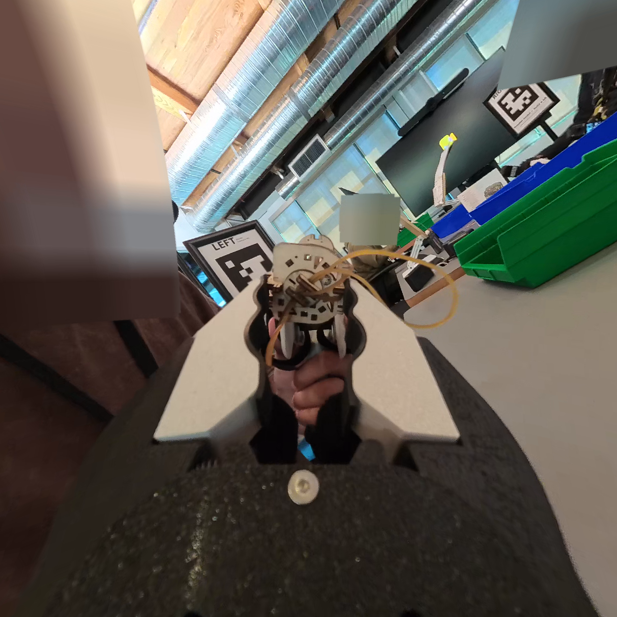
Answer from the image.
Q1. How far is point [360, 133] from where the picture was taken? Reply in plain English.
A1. Its depth is about 482 centimeters.

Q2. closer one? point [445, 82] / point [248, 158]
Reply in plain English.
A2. It's point [248, 158].

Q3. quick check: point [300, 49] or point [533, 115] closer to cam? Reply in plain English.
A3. Point [533, 115], it seems.

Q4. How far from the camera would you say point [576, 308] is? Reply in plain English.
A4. Depth: 30 centimeters.

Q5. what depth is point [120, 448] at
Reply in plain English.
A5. 6 centimeters, roughly.

